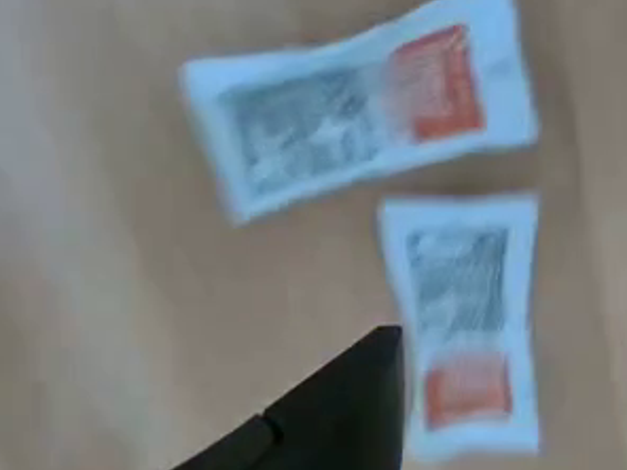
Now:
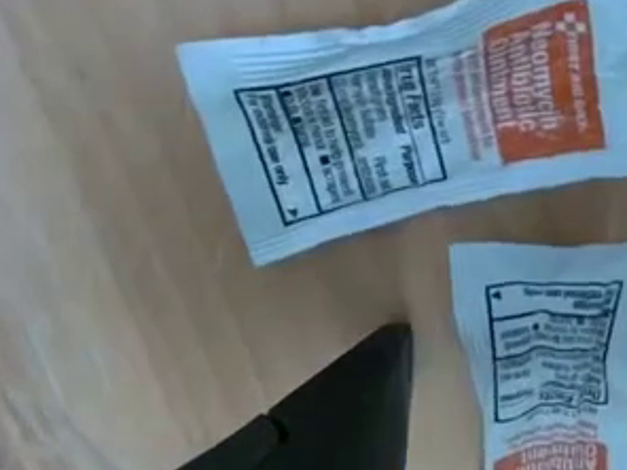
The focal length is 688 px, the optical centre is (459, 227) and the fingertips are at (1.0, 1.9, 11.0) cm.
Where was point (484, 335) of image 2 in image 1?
[409, 273]
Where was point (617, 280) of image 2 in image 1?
[504, 227]
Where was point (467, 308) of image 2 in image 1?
[396, 252]
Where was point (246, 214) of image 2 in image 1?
[231, 186]
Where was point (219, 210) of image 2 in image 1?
[211, 184]
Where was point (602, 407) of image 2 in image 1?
[502, 327]
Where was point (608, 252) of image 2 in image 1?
[495, 207]
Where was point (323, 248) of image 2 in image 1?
[287, 210]
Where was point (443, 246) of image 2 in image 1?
[376, 206]
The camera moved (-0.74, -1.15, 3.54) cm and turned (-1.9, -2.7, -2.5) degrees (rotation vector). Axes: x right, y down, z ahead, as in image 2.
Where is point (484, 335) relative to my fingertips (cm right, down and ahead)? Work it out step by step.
In image 1: (409, 273)
Lens distortion: small
Without the rotation = (409, 273) rotated by (1.9, 2.7, 2.5) degrees = (440, 249)
Shift in y = 249 - 335 = -86 px
Pixels from centre = 249 - 227 = 22 px
Depth = (focal length · move down - pixels from centre · move ahead) / shift = (688 · (-1.15) - 22 · 3.54) / (-86) = (-791.2 - 77.88) / (-86) = -869.08 / (-86) = 10.1 cm
Right of the camera = (x - centre x) · depth / focal length = (484 - 459) · 10.1 / 688 = 0.4 cm
Down from the camera = (y - centre y) · depth / focal length = (335 - 227) · 10.1 / 688 = 1.6 cm
From the fingertips = (right, down, depth) - fingertips = (0.4, 1.6, 10.1) - (1.0, 1.9, 11.0) = (-0.6, -0.3, -0.9) cm
Between the fingers? yes
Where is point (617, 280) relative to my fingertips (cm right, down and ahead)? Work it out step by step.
In image 1: (504, 227)
Lens distortion: small
Without the rotation = (504, 227) rotated by (1.9, 2.7, 2.5) degrees = (537, 207)
Shift in x = 537 - 617 = -80 px
Pixels from centre = 537 - 459 = 78 px
Depth = (focal length · move right - pixels from centre · move ahead) / shift = (688 · (-0.74) - 78 · 3.54) / (-80) = (-509.12 - 276.12) / (-80) = -785.24 / (-80) = 9.8 cm
Right of the camera = (x - centre x) · depth / focal length = (617 - 459) · 9.8 / 688 = 2.3 cm
Down from the camera = (y - centre y) · depth / focal length = (280 - 227) · 9.8 / 688 = 0.8 cm
From the fingertips = (right, down, depth) - fingertips = (2.3, 0.8, 9.8) - (1.0, 1.9, 11.0) = (1.3, -1.1, -1.2) cm
Between the fingers? maybe
